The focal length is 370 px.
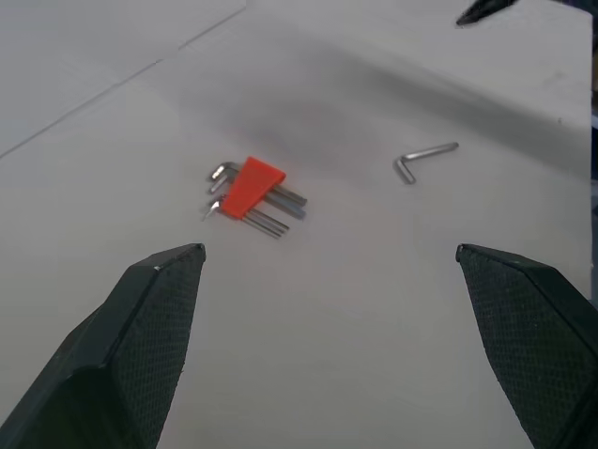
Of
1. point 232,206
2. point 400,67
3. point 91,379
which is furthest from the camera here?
point 400,67

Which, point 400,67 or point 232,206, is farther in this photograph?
point 400,67

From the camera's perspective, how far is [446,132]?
0.337m

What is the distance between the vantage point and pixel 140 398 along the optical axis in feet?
0.211

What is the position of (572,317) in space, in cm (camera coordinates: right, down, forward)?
(4.7, 1.6, 6.3)

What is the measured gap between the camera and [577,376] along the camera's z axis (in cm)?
6.0

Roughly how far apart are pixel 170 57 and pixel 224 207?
18.3cm

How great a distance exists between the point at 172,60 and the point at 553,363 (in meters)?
0.359

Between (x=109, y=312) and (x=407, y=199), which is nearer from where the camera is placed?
(x=109, y=312)

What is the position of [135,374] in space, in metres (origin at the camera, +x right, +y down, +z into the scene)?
(-0.028, 0.026, 0.063)

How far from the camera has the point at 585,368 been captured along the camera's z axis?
60 mm

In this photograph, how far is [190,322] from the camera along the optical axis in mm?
92

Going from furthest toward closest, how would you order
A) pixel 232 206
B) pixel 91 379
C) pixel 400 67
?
pixel 400 67, pixel 232 206, pixel 91 379

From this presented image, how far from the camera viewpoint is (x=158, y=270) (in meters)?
0.073

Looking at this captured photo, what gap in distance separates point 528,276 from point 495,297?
1.3cm

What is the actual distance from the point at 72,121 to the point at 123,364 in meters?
0.275

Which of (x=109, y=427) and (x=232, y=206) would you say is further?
(x=232, y=206)

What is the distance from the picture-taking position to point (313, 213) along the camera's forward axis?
261 millimetres

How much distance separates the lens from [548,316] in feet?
0.218

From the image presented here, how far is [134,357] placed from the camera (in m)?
0.063

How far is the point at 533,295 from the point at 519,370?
0.055 ft

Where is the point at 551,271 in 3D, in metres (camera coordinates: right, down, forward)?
(0.051, 0.010, 0.074)

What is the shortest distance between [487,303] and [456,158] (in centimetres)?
26.0
